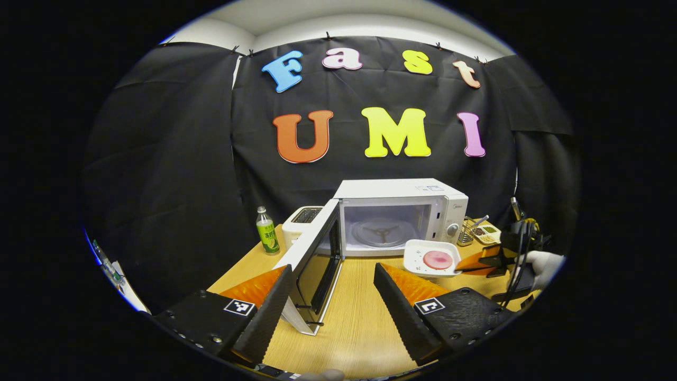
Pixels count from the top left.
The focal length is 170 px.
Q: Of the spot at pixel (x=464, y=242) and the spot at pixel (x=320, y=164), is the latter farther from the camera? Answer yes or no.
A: Yes.
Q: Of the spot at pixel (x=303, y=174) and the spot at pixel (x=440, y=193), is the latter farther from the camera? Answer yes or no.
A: No.
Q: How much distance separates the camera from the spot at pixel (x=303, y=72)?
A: Somewhere near 67.9 cm.
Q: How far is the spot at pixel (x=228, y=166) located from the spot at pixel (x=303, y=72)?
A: 70.0 cm
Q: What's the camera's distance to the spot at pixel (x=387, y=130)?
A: The camera is 74.3 cm from the spot at pixel (x=387, y=130).
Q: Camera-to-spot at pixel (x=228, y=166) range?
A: Roughly 72.8 cm from the viewpoint.
